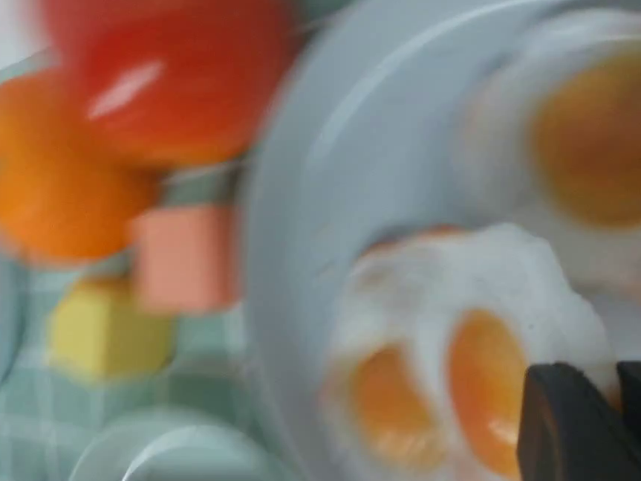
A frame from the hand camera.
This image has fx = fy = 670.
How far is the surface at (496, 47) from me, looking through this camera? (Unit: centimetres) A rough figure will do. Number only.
18
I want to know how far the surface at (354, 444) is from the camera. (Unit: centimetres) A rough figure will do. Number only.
22
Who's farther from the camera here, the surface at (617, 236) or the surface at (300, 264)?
surface at (300, 264)
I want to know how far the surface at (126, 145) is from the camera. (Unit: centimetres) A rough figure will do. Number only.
22
